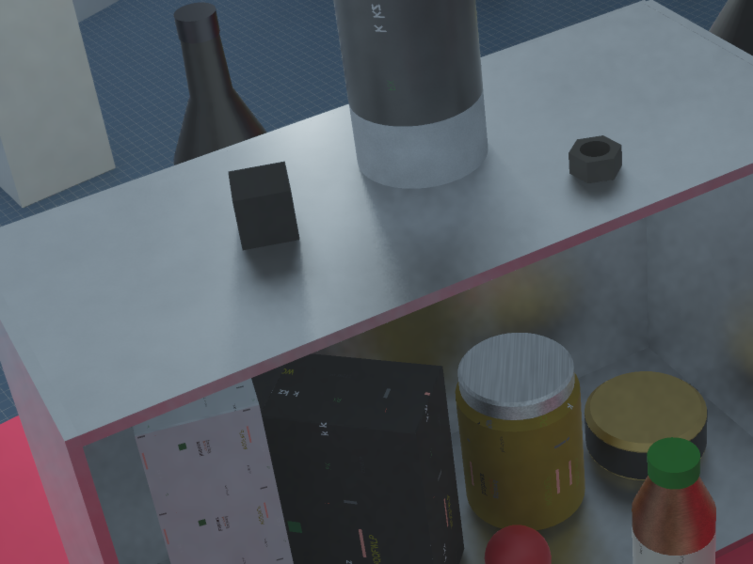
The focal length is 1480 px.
Depth to the cube at 264,205, please. I need it in cm. Number only. Answer: 78.2
Which is nearer to the camera, would you say: the spot at 582,360 or the bottle at 673,509? Answer: bottle at 673,509
Is the separation between the nut at 595,159 and the camera under 200 centimeters? (Y/N) Answer: Y
How far from the camera would you say the box at 364,462 is? I need it in cm. Number only. Answer: 88.3
Does the camera see the spot at 488,536 from a shorter distance than the spot at 167,49? (Y/N) Answer: Y
Please tell me the depth of the spot at 750,38 as seen from the camera. I need it in cm. Number only. Answer: 100.4
what is distance of the spot at 323,133 to the camera
I need it in cm. Number only. Answer: 88.9
